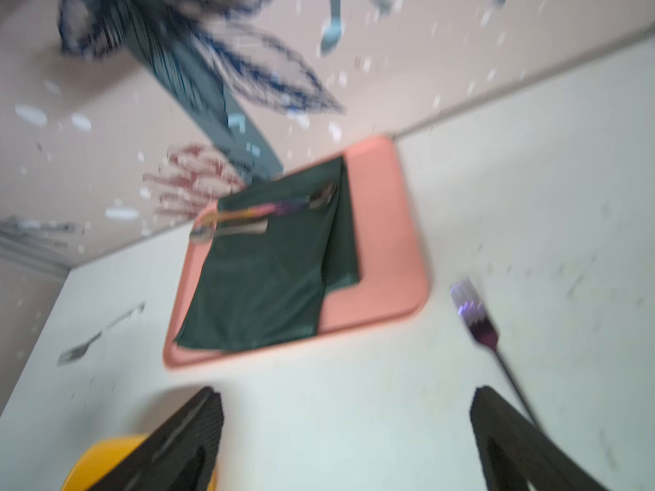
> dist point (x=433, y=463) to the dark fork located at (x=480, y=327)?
117 millimeters
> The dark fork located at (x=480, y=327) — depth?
257 millimeters
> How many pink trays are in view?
Just one
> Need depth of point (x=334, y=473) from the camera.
254 millimeters
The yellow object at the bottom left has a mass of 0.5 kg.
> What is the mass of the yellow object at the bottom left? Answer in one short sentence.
Its mass is 0.5 kg.
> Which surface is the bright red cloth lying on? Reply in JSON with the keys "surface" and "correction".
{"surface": "pink tray", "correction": "The cloth is dark green, not bright red."}
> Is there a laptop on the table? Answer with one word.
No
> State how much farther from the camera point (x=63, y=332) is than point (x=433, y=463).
314 millimeters
